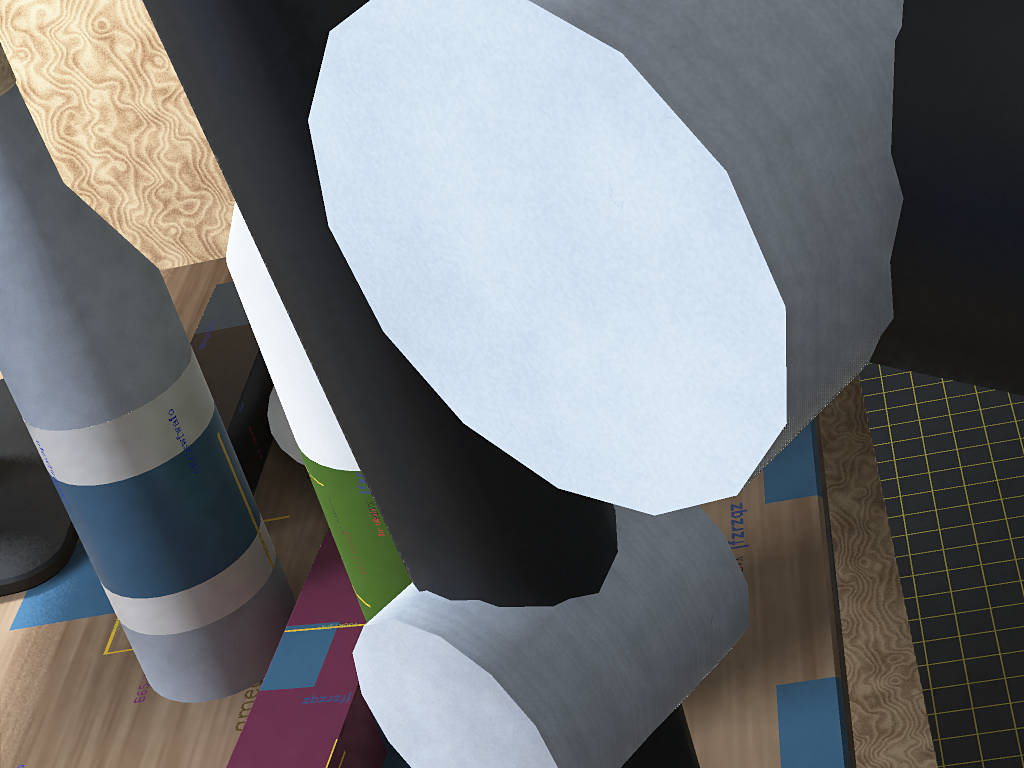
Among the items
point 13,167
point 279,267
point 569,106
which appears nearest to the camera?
point 569,106

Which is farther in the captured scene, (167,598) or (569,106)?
(167,598)

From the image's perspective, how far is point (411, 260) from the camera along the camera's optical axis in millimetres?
274

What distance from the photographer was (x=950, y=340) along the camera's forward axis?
25.3 centimetres

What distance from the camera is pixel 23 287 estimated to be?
75.6 cm

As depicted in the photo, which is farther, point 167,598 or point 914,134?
point 167,598

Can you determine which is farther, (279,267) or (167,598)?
(167,598)

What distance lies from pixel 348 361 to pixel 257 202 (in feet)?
0.159

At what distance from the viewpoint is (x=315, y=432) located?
0.685 meters

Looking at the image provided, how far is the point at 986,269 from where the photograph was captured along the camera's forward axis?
0.794ft

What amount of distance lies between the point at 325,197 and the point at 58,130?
115.0 centimetres

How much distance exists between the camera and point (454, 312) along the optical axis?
10.79 inches

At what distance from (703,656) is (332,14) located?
0.223m

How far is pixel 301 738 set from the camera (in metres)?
0.753

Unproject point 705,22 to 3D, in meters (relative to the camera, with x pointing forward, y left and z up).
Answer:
(0.230, -0.023, 0.043)

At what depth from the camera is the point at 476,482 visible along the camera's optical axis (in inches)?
20.38

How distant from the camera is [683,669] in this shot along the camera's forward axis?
0.560 metres

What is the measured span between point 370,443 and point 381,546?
188 millimetres

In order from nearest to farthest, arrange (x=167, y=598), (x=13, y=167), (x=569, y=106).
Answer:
1. (x=569, y=106)
2. (x=13, y=167)
3. (x=167, y=598)

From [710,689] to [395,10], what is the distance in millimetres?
563

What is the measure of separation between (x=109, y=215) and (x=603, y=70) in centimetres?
123.0

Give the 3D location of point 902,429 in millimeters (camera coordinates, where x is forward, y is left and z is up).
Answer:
(2493, -508, -59)

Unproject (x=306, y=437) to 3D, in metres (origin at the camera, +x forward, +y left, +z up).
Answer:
(0.692, 0.074, -0.019)
